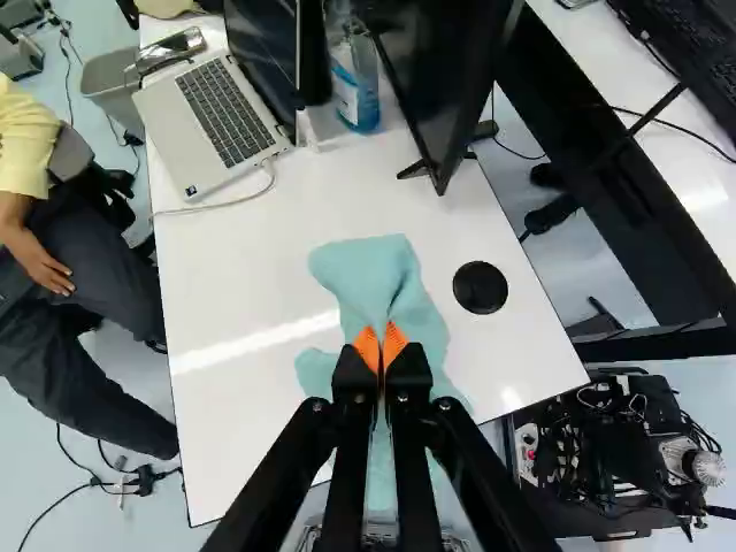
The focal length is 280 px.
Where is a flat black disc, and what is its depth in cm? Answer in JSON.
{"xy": [478, 288], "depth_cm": 44.7}
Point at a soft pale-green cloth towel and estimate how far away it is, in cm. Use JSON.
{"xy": [368, 270], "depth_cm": 20.6}
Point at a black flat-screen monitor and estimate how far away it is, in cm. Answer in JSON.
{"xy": [443, 68], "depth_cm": 31.9}
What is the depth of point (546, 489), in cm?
90.8
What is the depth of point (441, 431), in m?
0.119
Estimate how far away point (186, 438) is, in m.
0.388
